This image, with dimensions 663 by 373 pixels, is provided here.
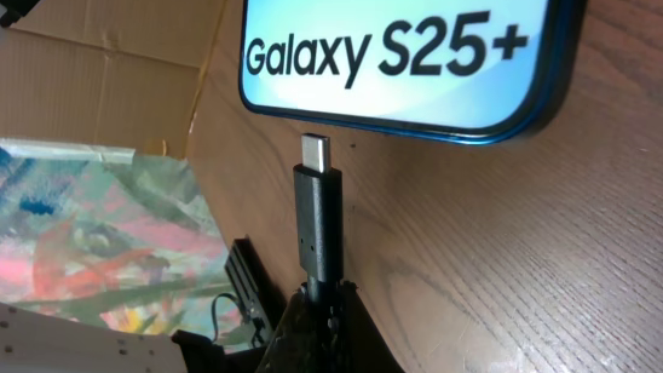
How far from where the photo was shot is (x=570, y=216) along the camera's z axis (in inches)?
9.93

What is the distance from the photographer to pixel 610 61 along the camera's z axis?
0.24m

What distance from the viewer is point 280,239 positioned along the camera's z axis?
0.53 metres

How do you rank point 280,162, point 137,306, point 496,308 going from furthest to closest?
1. point 137,306
2. point 280,162
3. point 496,308

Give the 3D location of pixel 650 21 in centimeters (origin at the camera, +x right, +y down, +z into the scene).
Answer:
(17.8, -9.2, 22.4)

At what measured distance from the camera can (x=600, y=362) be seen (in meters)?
0.24

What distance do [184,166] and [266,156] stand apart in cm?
42.3

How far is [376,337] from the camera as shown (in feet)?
0.23

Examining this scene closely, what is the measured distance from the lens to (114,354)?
0.31 meters

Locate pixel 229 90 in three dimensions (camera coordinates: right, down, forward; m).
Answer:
(-0.181, -0.170, 0.682)

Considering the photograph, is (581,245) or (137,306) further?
(137,306)

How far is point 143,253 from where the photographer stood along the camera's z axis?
0.99 metres

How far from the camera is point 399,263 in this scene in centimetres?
35.9

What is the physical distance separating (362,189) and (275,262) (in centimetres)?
19.7

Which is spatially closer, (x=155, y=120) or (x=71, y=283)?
(x=155, y=120)

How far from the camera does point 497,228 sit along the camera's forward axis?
11.39 inches

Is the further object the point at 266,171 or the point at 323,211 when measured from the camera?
the point at 266,171

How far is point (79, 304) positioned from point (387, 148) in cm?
100.9

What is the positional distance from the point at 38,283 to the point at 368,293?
3.007 ft

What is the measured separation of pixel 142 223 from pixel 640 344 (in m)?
0.96

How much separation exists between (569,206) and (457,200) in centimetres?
8.0

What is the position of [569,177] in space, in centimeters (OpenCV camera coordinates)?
(15.0, -0.6, 25.3)

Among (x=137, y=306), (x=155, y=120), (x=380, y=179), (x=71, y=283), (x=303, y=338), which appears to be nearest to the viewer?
(x=303, y=338)
